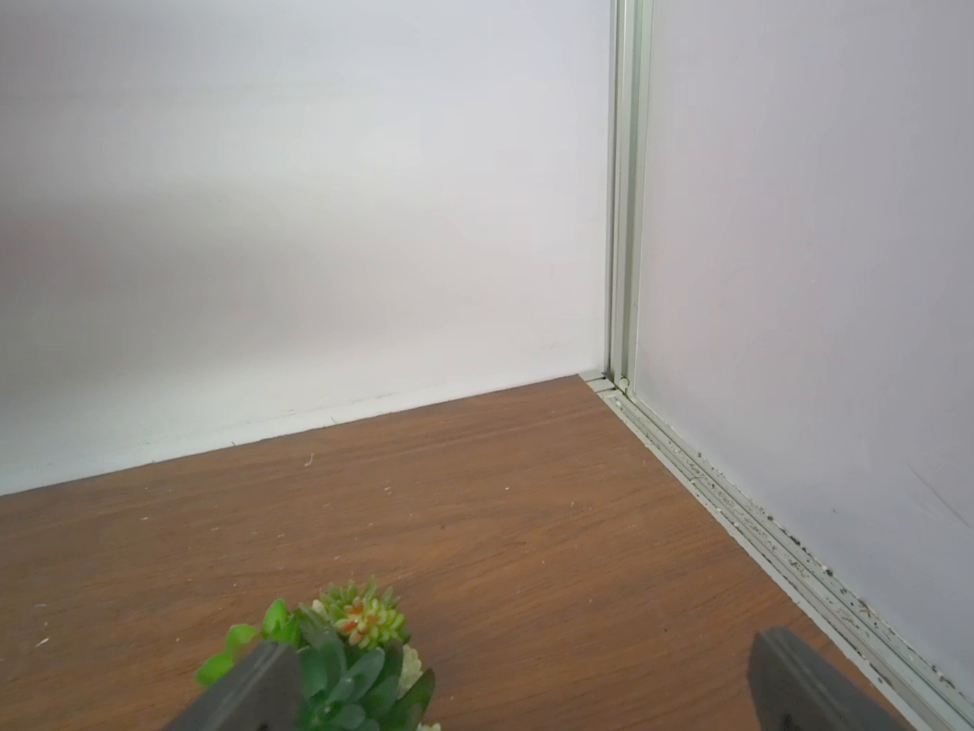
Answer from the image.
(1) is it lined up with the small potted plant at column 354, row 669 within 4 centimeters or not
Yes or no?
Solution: No
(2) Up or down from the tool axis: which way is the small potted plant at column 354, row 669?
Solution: Go down.
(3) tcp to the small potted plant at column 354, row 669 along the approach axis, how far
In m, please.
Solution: 0.053 meters along the approach axis.
